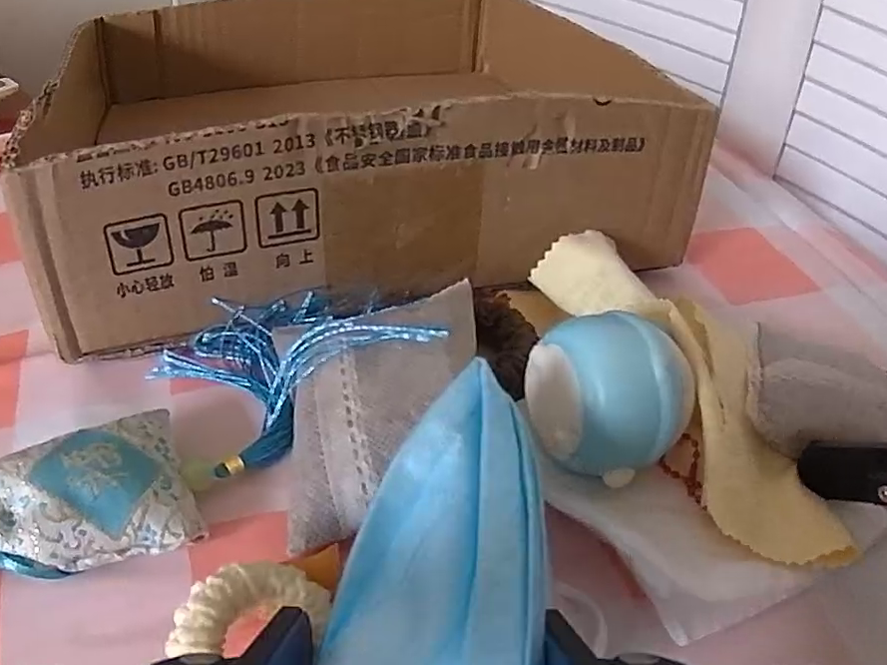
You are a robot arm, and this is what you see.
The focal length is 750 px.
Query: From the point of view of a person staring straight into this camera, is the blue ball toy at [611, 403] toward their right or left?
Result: left
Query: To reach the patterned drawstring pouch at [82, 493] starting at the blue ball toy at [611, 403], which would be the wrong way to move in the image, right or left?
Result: right
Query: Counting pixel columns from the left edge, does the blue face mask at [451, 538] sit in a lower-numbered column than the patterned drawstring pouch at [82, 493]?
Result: no
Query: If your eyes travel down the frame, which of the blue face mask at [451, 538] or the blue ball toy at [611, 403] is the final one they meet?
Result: the blue face mask
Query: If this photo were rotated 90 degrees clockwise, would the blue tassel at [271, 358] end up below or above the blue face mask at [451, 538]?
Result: above
